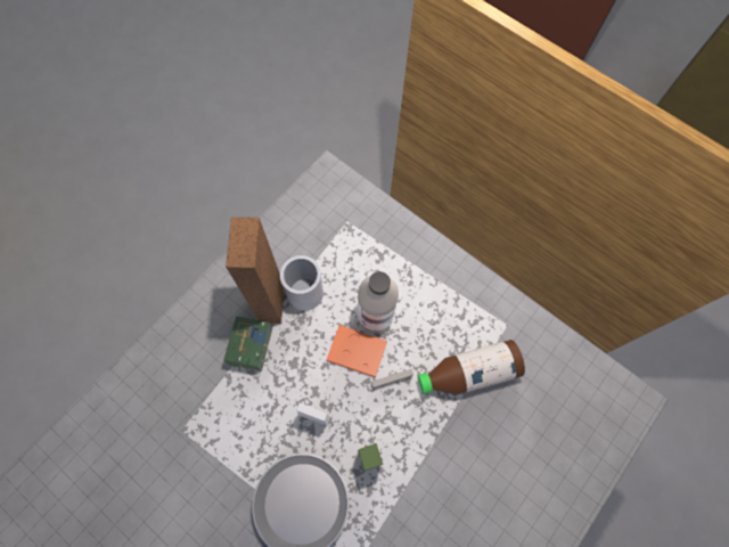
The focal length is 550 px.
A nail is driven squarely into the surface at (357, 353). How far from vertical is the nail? About 1 deg.
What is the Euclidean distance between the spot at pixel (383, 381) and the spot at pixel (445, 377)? About 9.7 cm.
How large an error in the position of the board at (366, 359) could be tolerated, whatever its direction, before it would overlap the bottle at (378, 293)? About 0.7 cm.
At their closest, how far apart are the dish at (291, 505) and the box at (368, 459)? About 3.1 cm.
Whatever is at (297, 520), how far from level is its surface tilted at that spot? About 0 deg.
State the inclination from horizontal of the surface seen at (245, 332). About 0 deg.
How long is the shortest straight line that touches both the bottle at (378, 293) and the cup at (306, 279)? About 6.1 cm.
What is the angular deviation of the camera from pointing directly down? About 20 deg.
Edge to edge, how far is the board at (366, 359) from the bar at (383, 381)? About 0.7 cm.
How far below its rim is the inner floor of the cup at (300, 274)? About 8.9 cm.
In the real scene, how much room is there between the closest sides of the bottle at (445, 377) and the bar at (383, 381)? About 0.7 cm.
